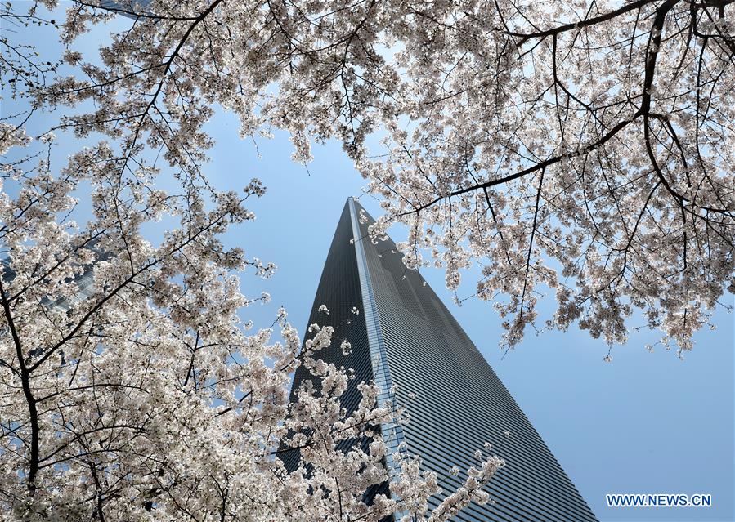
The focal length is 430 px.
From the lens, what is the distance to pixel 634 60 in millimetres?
7707

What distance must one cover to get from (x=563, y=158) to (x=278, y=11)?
4201 mm

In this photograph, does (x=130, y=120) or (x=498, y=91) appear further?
(x=498, y=91)

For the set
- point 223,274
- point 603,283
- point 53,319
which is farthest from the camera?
point 603,283

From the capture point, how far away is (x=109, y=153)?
5.09 metres

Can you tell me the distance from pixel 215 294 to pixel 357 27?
382 cm

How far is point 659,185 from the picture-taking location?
725 centimetres

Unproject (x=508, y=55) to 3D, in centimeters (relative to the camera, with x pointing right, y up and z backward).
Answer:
(198, 287, -605)

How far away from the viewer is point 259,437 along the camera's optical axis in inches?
251

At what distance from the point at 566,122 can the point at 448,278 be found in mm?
3555

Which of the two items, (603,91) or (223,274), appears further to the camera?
(603,91)

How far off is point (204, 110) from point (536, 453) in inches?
1925

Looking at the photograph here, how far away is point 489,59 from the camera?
5594 mm

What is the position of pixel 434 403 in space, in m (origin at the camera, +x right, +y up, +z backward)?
(5.88, -12.56, -38.00)

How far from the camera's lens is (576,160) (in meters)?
6.70

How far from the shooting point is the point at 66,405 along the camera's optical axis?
488 centimetres

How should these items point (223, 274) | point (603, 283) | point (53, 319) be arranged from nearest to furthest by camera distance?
1. point (53, 319)
2. point (223, 274)
3. point (603, 283)

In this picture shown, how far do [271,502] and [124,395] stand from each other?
2.20 m

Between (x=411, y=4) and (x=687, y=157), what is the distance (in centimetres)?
521

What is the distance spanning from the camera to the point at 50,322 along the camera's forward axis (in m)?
5.52

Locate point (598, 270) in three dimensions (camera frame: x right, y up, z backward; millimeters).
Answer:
(4169, -177, -7801)

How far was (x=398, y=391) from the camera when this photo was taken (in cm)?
944

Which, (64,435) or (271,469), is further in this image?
(271,469)
